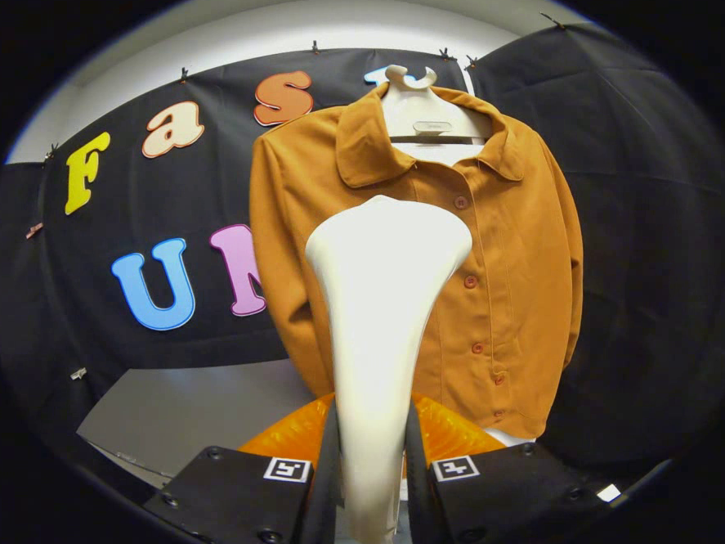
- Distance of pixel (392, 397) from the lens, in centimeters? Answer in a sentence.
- The distance from the camera to pixel (392, 397) is 11 centimeters.
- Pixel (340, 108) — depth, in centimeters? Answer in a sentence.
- From where the picture was taken, pixel (340, 108) is about 27 centimeters away.
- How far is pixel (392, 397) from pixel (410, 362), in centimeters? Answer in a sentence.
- The real-world distance between pixel (392, 397) and pixel (410, 362) is approximately 2 centimeters.
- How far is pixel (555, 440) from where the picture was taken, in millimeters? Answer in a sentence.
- Pixel (555, 440) is at a depth of 622 millimeters.
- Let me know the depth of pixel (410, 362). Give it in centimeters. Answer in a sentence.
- Pixel (410, 362) lies at roughly 12 centimeters from the camera.
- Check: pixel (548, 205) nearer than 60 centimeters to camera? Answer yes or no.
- yes
